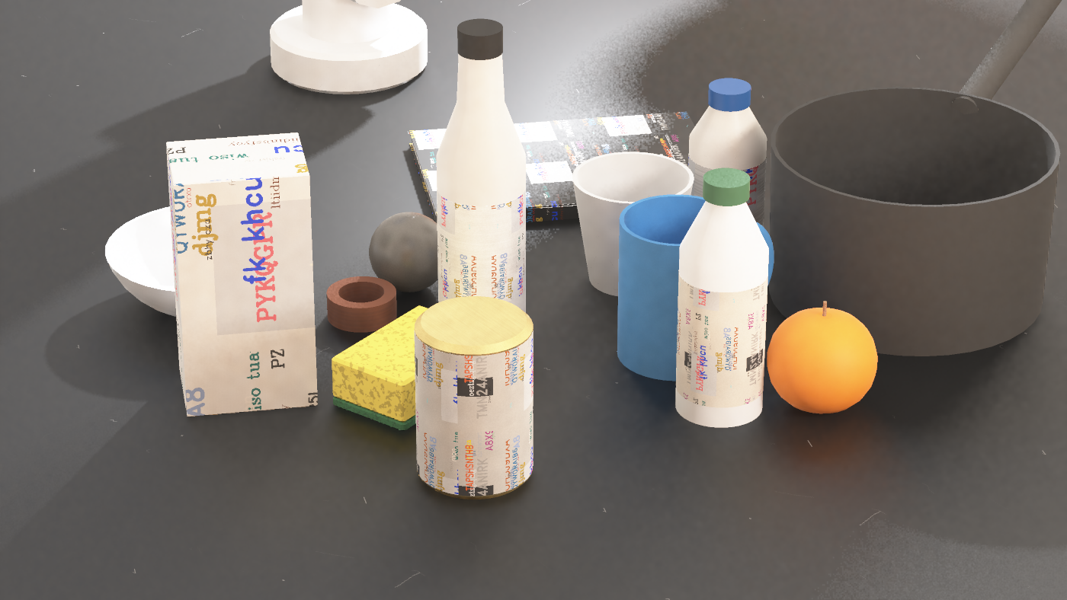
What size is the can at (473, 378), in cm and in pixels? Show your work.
Actual size ≈ 12.7 cm
Opposite edges: (473, 296), (473, 499)
Size in pixels = 499 − 296 = 203 px
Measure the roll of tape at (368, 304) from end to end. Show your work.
Actual size ≈ 4.7 cm
Opposite edges: (327, 304), (395, 304)
Size in pixels = 395 − 327 = 68 px
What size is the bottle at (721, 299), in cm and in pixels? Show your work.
Actual size ≈ 17.4 cm
Opposite edges: (718, 427), (726, 168)
Size in pixels = √((726 − 718)² + (427 − 168)²) = 259 px
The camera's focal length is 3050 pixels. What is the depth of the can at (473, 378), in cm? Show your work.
Depth = focal length × actual size ÷ size in pixels = 3050 × 12.7 ÷ 203 = 190.8 cm
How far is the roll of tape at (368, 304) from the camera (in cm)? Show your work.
Depth = focal length × actual size ÷ size in pixels = 3050 × 4.7 ÷ 68 = 210.8 cm
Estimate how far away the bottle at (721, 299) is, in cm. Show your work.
Depth = focal length × actual size ÷ size in pixels = 3050 × 17.4 ÷ 259 = 204.9 cm
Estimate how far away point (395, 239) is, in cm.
213.6
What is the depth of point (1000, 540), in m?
1.876
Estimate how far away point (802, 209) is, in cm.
208.0
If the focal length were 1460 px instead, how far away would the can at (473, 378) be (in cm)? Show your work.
Depth = focal length × actual size ÷ size in pixels = 1460 × 12.7 ÷ 203 = 91.3 cm
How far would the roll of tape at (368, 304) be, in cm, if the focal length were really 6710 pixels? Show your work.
Depth = focal length × actual size ÷ size in pixels = 6710 × 4.7 ÷ 68 = 463.8 cm
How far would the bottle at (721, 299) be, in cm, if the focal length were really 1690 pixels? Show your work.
Depth = focal length × actual size ÷ size in pixels = 1690 × 17.4 ÷ 259 = 113.5 cm
